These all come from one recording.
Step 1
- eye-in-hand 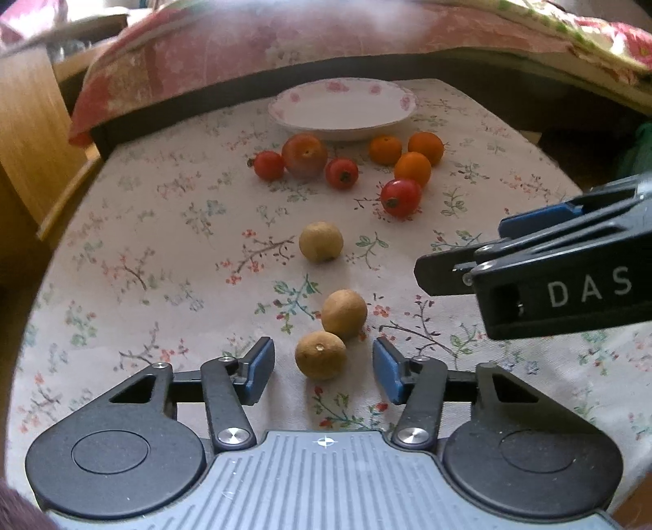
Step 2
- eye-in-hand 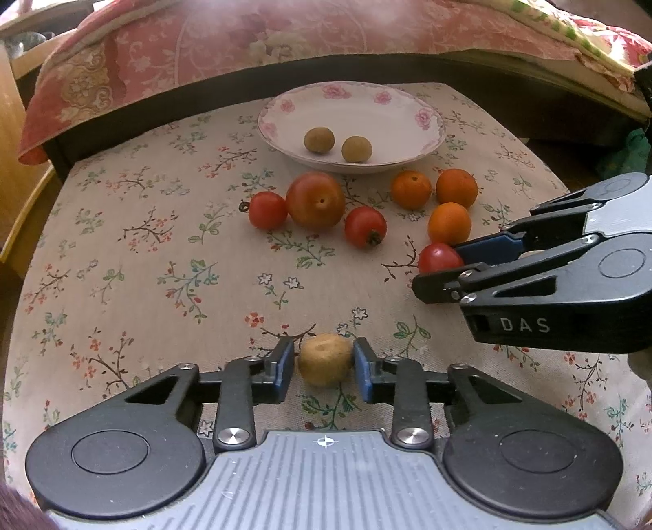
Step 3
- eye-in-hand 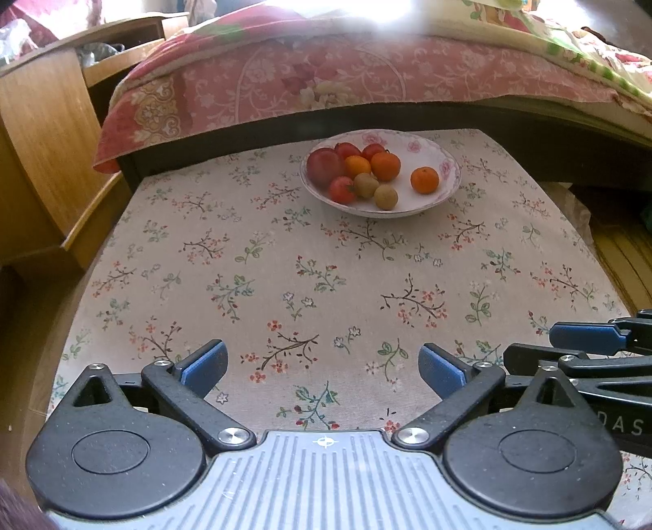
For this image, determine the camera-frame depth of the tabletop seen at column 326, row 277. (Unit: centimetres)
Approximately 27.1 cm.
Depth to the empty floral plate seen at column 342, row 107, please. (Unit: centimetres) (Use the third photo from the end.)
Approximately 36.0 cm.
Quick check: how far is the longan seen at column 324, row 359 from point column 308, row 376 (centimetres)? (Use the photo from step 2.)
Approximately 1.4 cm.
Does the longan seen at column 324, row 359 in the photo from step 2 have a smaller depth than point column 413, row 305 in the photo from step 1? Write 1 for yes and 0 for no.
1
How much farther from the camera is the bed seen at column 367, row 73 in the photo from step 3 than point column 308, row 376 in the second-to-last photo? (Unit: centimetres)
22.3 cm.
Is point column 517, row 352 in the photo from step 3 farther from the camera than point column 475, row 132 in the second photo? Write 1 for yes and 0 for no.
0
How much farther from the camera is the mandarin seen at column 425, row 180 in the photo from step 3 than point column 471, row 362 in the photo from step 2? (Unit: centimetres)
14.5 cm.
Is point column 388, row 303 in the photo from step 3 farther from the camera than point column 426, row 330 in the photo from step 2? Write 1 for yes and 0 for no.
1
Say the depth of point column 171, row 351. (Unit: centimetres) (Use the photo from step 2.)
Approximately 16.7 cm.
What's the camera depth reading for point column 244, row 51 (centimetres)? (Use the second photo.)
Approximately 29.3 cm.
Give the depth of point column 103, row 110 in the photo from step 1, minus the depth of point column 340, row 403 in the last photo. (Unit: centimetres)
13.6 cm.
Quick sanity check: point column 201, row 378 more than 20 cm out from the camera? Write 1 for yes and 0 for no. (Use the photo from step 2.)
0
